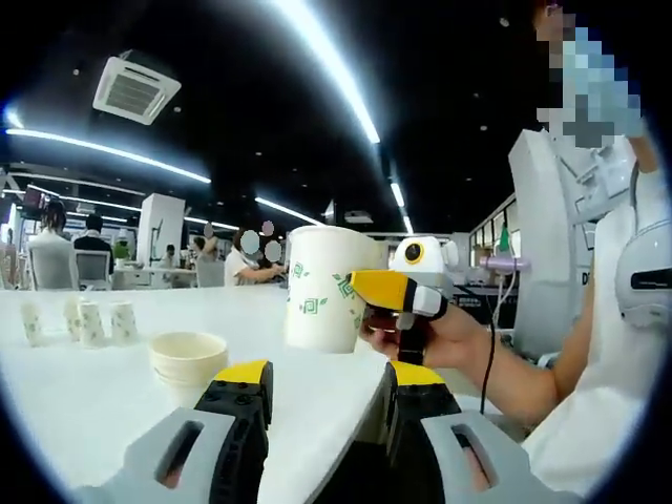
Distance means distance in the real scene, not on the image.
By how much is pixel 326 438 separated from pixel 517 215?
4.812 meters

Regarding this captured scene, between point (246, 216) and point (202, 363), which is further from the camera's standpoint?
point (246, 216)

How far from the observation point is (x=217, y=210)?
506.5 centimetres

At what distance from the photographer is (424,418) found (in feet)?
0.196

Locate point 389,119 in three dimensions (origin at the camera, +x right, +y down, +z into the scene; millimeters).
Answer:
(659, -1731, 2219)

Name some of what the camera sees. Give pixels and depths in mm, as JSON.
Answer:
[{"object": "table", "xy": [305, 398], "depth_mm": 255}]

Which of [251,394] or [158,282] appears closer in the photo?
[251,394]

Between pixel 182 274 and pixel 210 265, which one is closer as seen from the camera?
pixel 210 265

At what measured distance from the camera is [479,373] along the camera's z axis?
8.24 inches

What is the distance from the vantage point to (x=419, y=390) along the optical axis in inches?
3.13

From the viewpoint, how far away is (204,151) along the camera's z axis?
9.304ft

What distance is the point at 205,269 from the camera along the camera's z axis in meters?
1.672

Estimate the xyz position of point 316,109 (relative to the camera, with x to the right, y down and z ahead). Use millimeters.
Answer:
(-206, -1791, 2152)

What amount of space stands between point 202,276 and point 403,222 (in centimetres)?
517.0

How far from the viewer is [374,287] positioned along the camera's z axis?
0.490 feet

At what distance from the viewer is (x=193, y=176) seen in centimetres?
346.6

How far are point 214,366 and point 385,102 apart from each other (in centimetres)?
264.9

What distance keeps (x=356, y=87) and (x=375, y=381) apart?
2.279 meters
